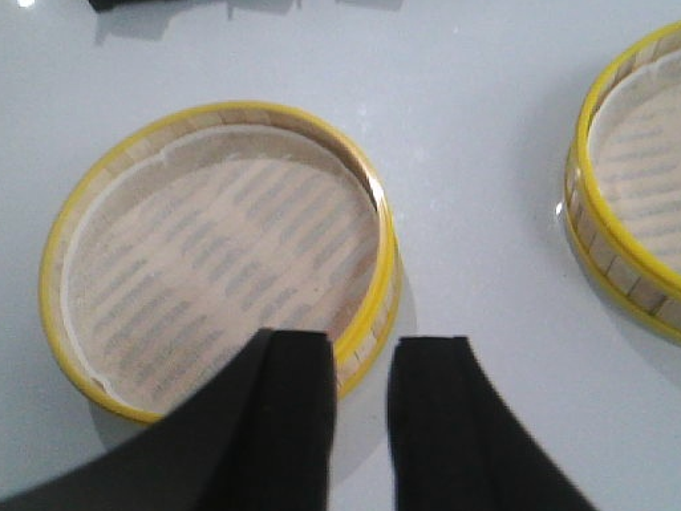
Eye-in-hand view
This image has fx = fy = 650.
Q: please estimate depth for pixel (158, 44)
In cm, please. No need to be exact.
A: 57 cm
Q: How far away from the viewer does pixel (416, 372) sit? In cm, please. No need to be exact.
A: 10 cm
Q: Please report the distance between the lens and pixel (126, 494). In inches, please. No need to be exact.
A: 3 in
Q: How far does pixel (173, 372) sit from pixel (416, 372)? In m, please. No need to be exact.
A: 0.34 m
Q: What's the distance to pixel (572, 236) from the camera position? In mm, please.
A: 419 mm
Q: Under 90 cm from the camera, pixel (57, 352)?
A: yes
